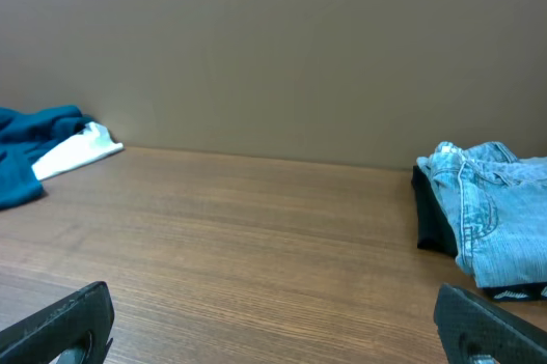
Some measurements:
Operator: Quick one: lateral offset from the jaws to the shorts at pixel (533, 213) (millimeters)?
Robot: right: 261 mm
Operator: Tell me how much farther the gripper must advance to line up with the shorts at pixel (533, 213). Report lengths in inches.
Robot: 9.0 in
